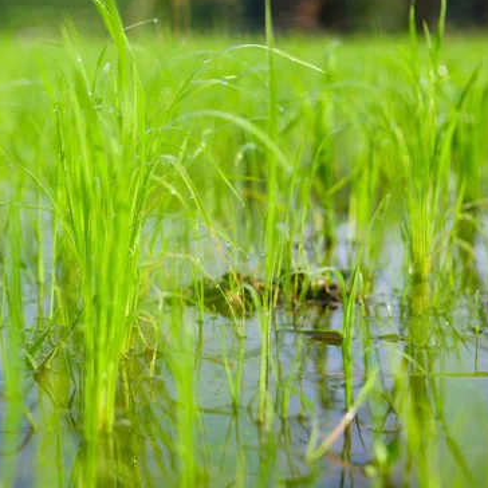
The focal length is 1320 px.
[request] How far does the camera sit from the plant debris in water near <256, 292> (m)? Answer in a sentence.
[reply] The distance between the lens and the plant debris in water near <256, 292> is 1.27 m.
